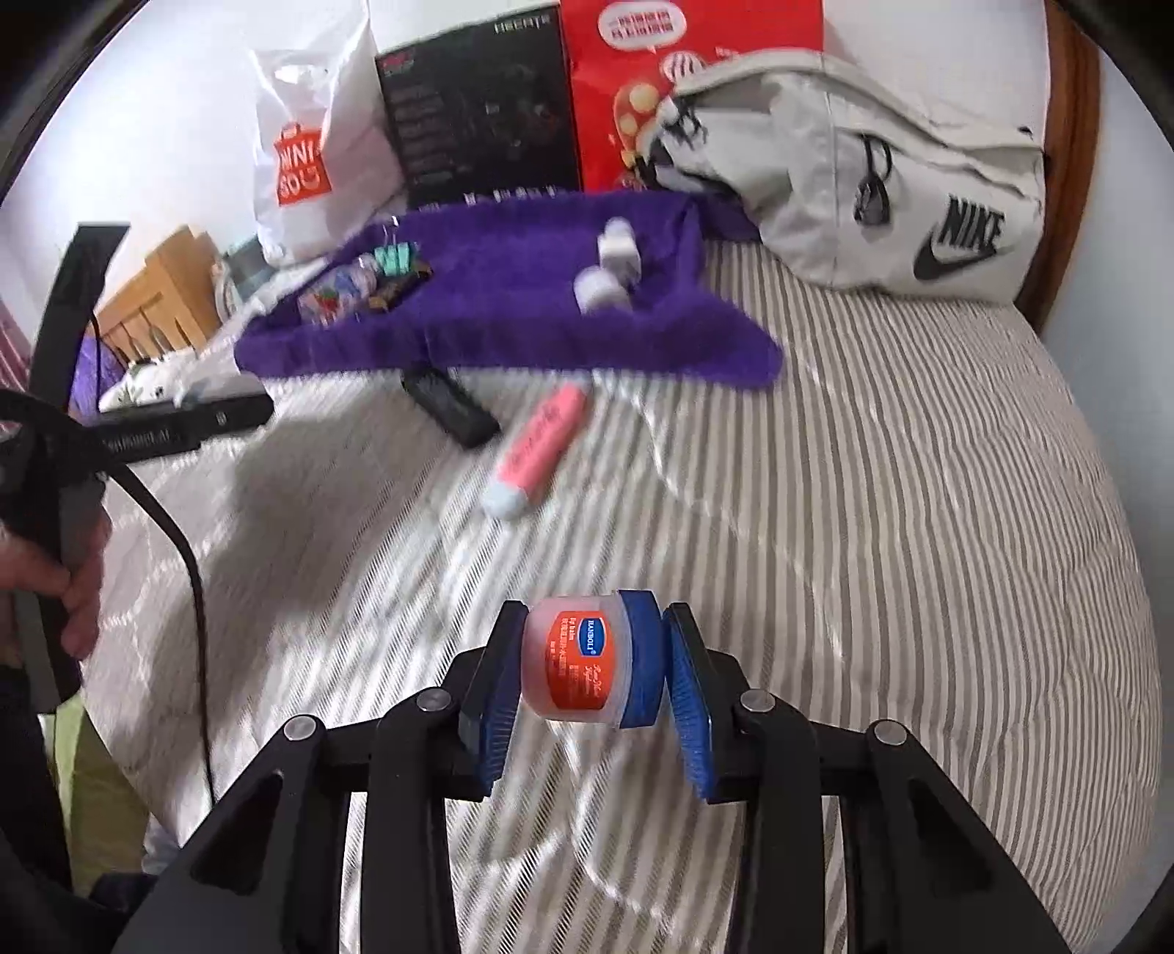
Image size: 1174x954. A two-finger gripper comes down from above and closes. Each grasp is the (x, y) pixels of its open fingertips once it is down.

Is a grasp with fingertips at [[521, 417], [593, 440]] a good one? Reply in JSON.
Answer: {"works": true}

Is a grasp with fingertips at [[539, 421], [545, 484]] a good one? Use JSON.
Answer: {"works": false, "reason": "too_narrow"}

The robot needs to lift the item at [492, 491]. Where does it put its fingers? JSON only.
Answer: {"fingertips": [[506, 441], [580, 462]]}

